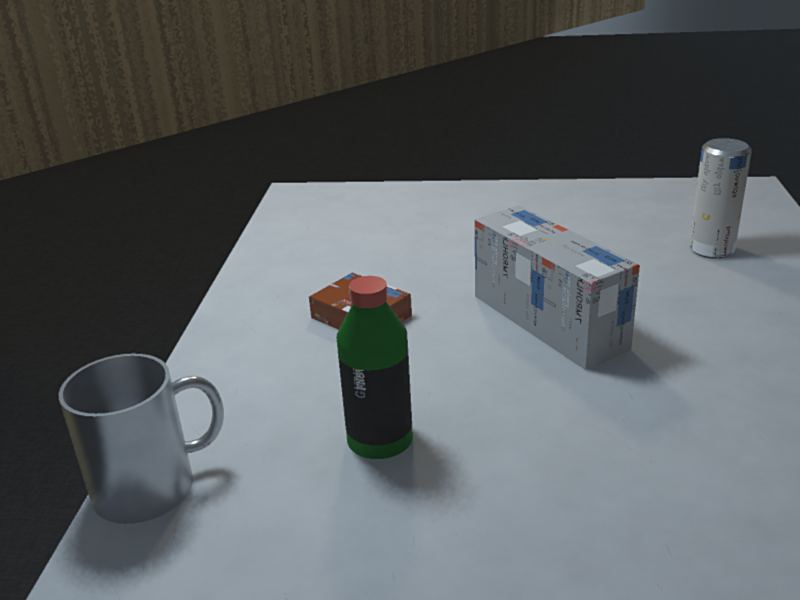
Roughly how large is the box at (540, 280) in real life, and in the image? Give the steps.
Physical span ≈ 19.2 cm
Edges: (475, 248), (633, 327)
Span in pixels = sqrt((633 - 475)^2 + (327 - 248)^2) = 177 px
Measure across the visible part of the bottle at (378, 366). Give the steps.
Physical span ≈ 5.7 cm
Edges: (339, 369), (408, 365)
Span in pixels = sqrt((408 - 339)^2 + (369 - 365)^2) = 69 px
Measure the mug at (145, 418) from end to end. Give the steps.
Physical span ≈ 12.9 cm
Edges: (126, 354), (173, 507)
Span in pixels = sqrt((173 - 126)^2 + (507 - 354)^2) = 160 px
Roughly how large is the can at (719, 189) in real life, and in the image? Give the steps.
Physical span ≈ 13.8 cm
Edges: (709, 257), (728, 139)
Span in pixels = sqrt((728 - 709)^2 + (257 - 139)^2) = 120 px
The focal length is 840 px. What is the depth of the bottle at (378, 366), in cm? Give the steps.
Depth = focal length * physical span / span in pixels = 840 * 5.7 / 69 = 69.4 cm
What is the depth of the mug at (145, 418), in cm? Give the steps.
Depth = focal length * physical span / span in pixels = 840 * 12.9 / 160 = 67.7 cm
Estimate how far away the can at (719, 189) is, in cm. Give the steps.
Depth = focal length * physical span / span in pixels = 840 * 13.8 / 120 = 96.6 cm
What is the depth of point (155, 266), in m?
2.654
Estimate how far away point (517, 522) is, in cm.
64.9
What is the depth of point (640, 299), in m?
0.934
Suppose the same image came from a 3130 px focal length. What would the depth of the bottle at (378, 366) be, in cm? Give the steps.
Depth = focal length * physical span / span in pixels = 3130 * 5.7 / 69 = 258.6 cm
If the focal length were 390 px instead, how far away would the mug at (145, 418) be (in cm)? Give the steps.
Depth = focal length * physical span / span in pixels = 390 * 12.9 / 160 = 31.4 cm
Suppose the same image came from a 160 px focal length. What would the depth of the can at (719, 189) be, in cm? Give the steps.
Depth = focal length * physical span / span in pixels = 160 * 13.8 / 120 = 18.4 cm
